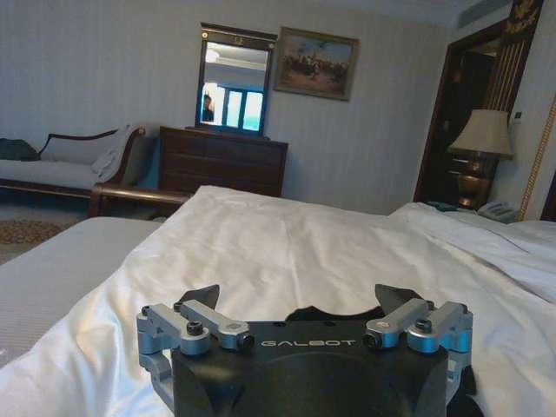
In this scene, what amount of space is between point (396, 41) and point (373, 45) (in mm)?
245

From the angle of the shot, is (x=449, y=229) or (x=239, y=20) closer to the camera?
(x=449, y=229)

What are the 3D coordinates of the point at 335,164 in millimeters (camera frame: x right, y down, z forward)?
(607, -522, 3677)

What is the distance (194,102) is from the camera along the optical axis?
3413 millimetres

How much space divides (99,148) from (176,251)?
9.806ft

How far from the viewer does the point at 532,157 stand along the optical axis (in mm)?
2268

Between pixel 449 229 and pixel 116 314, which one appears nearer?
pixel 116 314

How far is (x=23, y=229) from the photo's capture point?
8.207ft

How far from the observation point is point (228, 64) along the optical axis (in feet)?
10.922

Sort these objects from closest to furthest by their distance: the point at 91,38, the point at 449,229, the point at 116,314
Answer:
the point at 116,314 < the point at 449,229 < the point at 91,38

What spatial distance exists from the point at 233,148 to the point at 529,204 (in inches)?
90.01

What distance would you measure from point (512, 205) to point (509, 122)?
63.9cm

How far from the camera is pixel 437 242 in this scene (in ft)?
4.549

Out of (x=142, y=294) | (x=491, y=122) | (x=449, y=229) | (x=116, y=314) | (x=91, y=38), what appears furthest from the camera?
(x=91, y=38)

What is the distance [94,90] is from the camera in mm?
3315

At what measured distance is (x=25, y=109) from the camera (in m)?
3.302

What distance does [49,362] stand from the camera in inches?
16.43

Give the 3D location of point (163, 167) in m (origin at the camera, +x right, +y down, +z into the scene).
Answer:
(-1.036, -0.415, 3.083)

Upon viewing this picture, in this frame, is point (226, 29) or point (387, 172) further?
point (387, 172)

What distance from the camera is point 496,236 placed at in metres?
1.205

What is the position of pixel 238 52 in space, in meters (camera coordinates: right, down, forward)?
(-0.392, -1.557, 3.307)

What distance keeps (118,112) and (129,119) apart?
0.123m

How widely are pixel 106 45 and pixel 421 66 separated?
10.247ft
